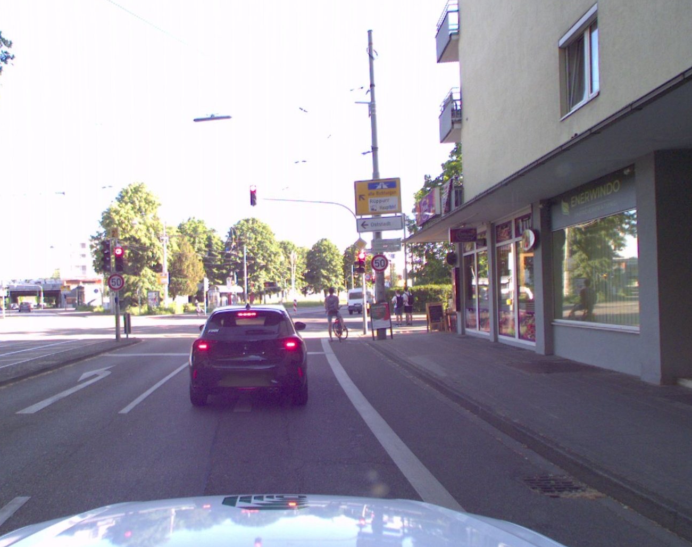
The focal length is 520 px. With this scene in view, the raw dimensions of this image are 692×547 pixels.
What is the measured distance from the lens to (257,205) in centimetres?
2075

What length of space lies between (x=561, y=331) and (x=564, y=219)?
2.17 meters

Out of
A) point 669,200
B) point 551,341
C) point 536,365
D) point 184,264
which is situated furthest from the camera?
point 184,264

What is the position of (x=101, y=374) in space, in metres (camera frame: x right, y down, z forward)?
(-5.04, 2.05, 9.80)

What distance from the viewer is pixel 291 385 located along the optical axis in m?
6.92

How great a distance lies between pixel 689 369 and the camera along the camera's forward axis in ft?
25.8

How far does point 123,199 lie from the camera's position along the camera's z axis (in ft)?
186

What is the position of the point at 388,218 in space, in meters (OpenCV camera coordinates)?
(1.25, -1.79, 18.05)

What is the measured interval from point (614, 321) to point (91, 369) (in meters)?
10.5

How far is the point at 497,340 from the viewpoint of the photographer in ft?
47.4

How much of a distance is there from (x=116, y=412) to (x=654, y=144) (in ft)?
26.2

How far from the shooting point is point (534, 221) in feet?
38.8

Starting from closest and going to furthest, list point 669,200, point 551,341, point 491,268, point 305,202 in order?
point 669,200
point 551,341
point 491,268
point 305,202

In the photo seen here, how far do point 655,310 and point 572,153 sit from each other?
7.99 ft

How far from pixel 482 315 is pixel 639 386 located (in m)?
8.11

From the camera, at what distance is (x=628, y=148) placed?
7.80 metres

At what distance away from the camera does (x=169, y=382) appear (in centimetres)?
895

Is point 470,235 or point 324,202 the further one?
point 324,202

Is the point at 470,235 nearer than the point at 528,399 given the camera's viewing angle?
No

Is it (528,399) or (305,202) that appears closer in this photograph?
(528,399)

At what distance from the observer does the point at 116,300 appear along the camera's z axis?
203 feet

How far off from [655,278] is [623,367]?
1.78 meters

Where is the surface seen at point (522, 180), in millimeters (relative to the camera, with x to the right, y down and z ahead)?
(2834, -1522, 9418)
